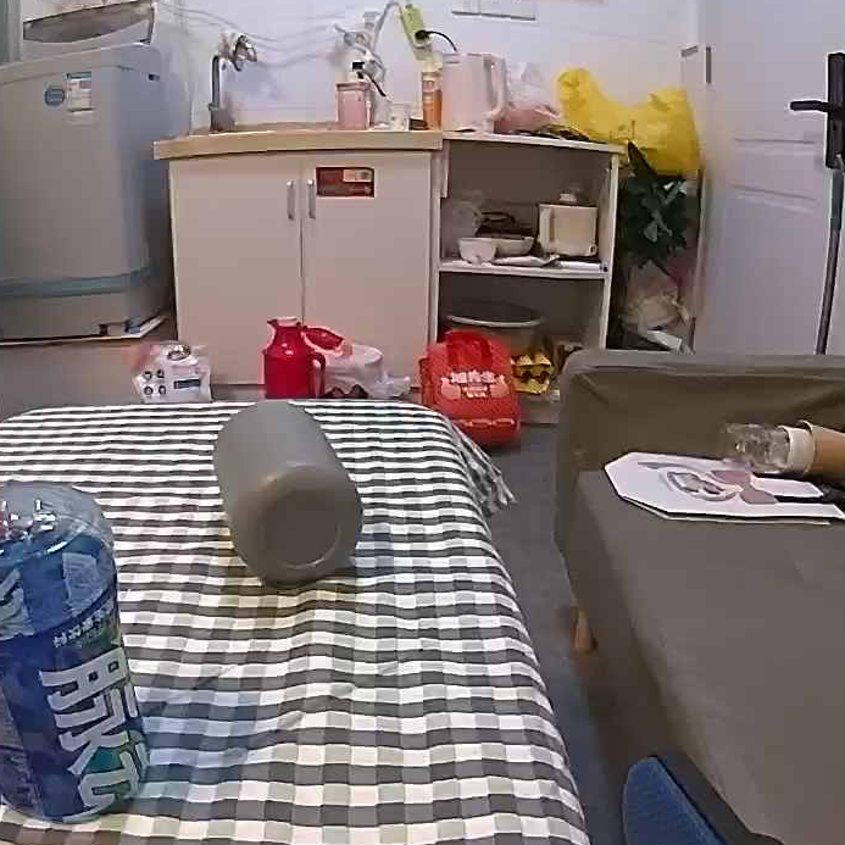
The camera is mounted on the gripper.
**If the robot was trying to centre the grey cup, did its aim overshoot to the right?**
Yes

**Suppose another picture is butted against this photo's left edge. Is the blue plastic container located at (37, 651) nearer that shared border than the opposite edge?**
Yes

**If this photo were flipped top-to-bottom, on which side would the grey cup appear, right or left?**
Left

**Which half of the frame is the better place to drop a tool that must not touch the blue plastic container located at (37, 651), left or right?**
Right

